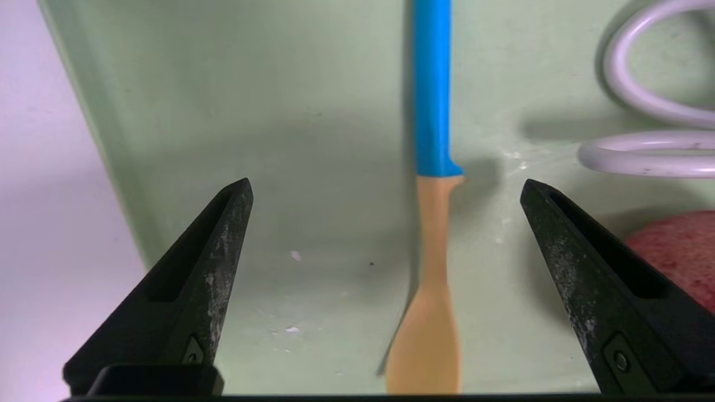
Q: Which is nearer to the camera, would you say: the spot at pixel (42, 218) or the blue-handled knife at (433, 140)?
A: The blue-handled knife at (433, 140)
